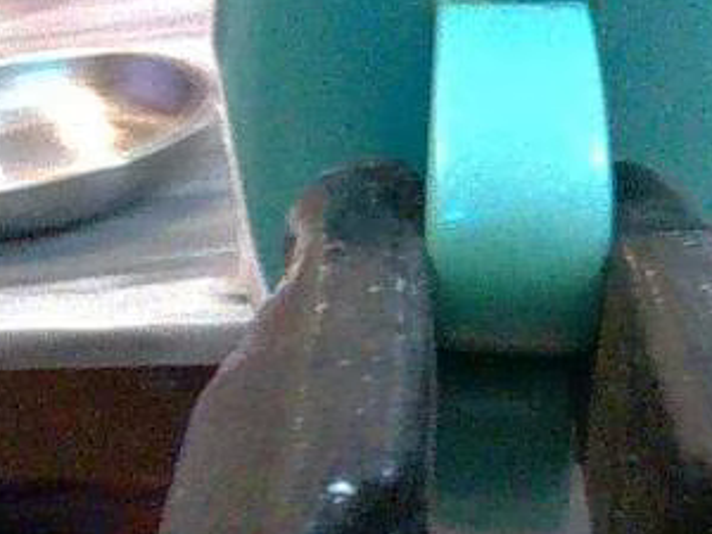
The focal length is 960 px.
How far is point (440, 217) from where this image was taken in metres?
0.07

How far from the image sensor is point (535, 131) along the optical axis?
0.07 meters

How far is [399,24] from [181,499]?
0.05 m

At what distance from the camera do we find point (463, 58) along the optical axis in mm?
80

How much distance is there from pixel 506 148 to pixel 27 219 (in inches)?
12.12

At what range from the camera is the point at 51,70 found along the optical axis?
44.1 centimetres

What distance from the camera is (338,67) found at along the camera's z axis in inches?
3.92

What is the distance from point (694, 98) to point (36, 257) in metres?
0.29

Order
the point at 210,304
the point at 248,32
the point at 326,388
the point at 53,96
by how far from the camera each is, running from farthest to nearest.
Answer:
the point at 53,96
the point at 210,304
the point at 248,32
the point at 326,388

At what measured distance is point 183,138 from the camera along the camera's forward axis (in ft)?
1.20

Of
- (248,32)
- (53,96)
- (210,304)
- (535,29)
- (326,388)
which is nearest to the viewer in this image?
(326,388)

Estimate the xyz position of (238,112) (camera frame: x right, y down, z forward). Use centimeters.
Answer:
(-1.5, -2.0, 12.3)

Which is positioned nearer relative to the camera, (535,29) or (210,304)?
(535,29)

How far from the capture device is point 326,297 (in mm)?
69

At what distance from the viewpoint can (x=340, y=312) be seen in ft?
0.22

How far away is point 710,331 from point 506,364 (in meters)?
0.02

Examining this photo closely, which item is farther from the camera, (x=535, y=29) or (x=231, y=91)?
(x=231, y=91)

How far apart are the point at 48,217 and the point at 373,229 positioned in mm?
303

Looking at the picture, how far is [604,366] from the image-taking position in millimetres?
73

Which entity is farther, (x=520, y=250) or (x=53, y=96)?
(x=53, y=96)

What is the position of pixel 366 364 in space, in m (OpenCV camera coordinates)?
(0.001, 0.006, 0.063)

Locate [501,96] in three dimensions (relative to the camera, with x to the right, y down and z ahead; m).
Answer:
(0.012, -0.014, 0.077)
